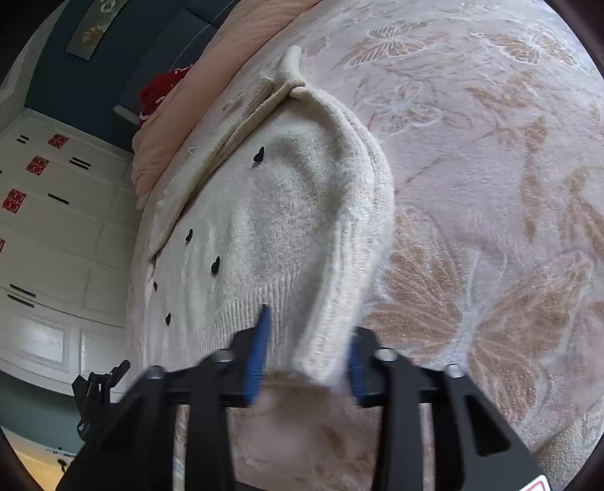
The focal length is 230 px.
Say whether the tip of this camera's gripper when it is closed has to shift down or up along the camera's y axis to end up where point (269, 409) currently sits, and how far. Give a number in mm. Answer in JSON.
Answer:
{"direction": "down", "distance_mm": 76}

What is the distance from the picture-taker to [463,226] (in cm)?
9.7

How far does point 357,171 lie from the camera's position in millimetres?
129

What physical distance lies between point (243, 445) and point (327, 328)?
0.152 metres

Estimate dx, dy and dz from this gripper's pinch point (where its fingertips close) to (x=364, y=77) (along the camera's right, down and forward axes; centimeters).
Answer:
(6.2, -21.8, 5.4)

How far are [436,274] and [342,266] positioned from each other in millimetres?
48

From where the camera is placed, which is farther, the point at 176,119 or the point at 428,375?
the point at 176,119

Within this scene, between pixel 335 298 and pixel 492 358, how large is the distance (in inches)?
3.19

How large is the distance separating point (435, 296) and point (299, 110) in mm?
222

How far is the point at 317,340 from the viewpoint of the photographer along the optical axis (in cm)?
9.5

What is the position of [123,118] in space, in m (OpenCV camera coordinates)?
(-1.440, -1.094, 1.212)

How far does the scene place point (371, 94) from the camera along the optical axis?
169 mm

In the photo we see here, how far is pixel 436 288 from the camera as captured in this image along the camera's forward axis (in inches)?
3.92

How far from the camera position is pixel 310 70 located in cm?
26.7

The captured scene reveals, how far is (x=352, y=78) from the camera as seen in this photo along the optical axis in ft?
0.643

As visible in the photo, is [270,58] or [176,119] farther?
[176,119]

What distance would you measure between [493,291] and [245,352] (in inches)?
4.35

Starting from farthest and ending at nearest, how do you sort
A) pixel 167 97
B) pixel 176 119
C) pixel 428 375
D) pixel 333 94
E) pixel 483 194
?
pixel 167 97 > pixel 176 119 > pixel 333 94 > pixel 483 194 > pixel 428 375

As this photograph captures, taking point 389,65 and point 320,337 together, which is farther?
point 389,65

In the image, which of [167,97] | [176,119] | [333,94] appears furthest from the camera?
[167,97]

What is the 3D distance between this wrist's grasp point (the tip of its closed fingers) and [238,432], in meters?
0.131

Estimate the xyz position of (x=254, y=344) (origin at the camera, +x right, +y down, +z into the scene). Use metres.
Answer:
(-0.019, 0.036, 0.088)

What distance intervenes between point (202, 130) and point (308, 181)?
612mm

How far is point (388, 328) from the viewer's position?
4.32 inches

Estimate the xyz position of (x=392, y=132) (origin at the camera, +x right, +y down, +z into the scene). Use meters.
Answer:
(0.065, -0.089, 0.144)

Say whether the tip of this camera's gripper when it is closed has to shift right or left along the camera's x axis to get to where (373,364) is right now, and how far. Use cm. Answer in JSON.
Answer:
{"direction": "right", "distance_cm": 2.4}

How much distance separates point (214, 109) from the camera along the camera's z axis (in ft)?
2.022
